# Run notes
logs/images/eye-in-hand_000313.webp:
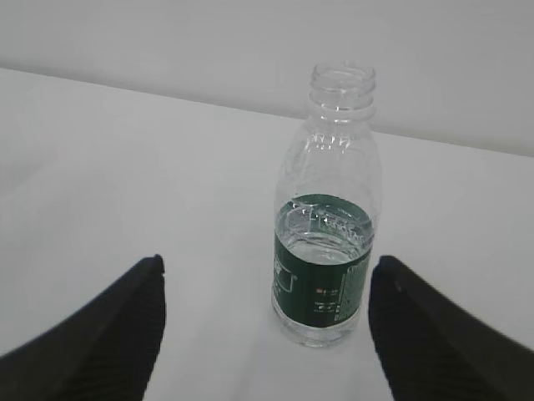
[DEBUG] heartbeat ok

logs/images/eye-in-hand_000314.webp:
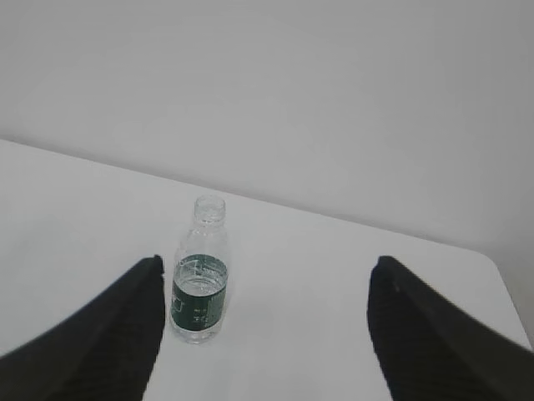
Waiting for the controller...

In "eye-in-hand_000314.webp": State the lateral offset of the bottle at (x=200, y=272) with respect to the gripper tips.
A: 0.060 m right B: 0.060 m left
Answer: B: 0.060 m left
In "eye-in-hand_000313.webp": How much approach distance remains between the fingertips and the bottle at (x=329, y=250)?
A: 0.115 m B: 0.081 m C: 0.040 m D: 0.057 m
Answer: B: 0.081 m
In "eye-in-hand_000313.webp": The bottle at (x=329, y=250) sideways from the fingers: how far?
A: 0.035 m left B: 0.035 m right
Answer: B: 0.035 m right
